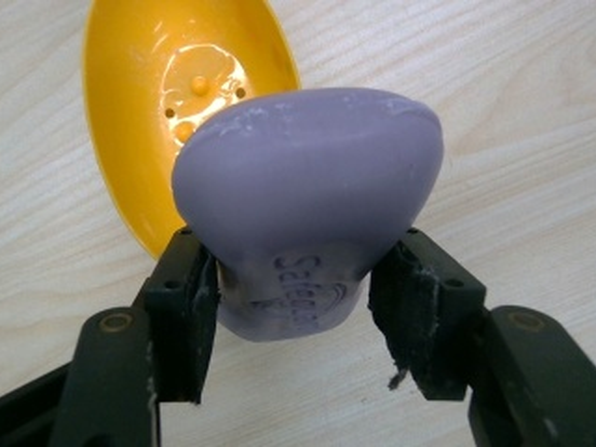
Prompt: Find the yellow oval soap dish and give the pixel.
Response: (166, 84)

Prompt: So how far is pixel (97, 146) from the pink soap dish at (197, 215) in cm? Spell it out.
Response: not in the image

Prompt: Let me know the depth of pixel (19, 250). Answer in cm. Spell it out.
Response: nineteen centimetres

